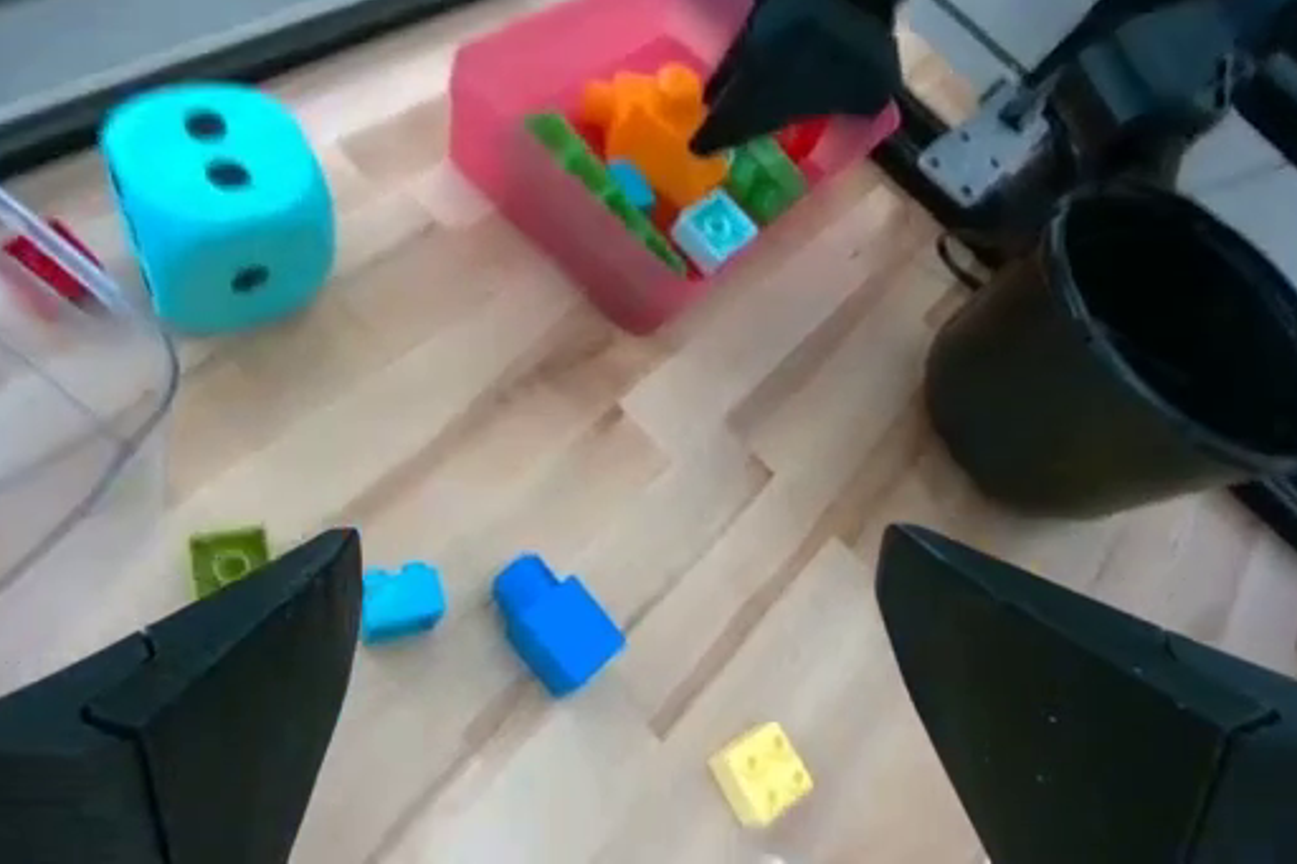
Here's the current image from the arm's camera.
the yellow block at x=761, y=774 width, estimated - 4 centimetres
distance camera to the yellow block at x=761, y=774 - 35 centimetres
depth at the small green block at x=226, y=551 - 33 centimetres
